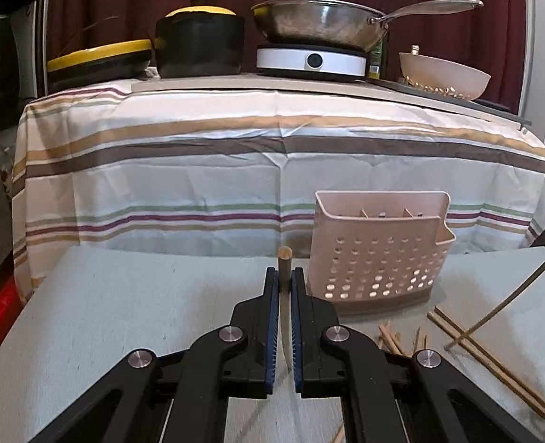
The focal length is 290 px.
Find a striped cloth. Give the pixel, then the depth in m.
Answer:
(285, 165), 0.481 m

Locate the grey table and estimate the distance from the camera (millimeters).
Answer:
[120, 316], 333 millimeters

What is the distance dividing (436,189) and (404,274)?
25.2 centimetres

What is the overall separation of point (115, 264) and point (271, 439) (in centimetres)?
34.9

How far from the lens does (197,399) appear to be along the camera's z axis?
51mm

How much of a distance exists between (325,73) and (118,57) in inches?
18.40

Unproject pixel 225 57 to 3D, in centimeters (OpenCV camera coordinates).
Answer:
(-11.0, -37.1, 58.2)

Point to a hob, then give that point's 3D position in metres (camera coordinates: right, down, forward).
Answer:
(285, 62), at (0.023, -0.320, 0.525)

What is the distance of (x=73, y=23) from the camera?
26.21 inches

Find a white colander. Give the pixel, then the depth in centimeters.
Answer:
[446,78], 47.3 centimeters

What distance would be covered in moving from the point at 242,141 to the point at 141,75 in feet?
1.324

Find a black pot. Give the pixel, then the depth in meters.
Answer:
(200,42), 0.529 meters

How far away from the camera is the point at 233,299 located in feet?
1.244

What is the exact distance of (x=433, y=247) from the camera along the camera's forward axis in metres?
0.319

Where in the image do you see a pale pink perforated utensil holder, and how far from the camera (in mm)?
(379, 259), 315 mm

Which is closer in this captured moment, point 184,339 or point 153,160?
point 184,339

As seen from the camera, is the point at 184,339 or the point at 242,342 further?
the point at 184,339

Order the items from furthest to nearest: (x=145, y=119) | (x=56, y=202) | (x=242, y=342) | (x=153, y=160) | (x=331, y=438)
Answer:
(x=56, y=202)
(x=153, y=160)
(x=145, y=119)
(x=331, y=438)
(x=242, y=342)

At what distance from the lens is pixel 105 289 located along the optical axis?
14.57 inches

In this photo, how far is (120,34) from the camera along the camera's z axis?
0.766 metres

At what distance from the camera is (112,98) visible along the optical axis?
1.574 ft

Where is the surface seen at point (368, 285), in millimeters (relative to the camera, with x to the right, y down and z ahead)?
(116, 79, 337)

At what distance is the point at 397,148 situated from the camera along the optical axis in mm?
461
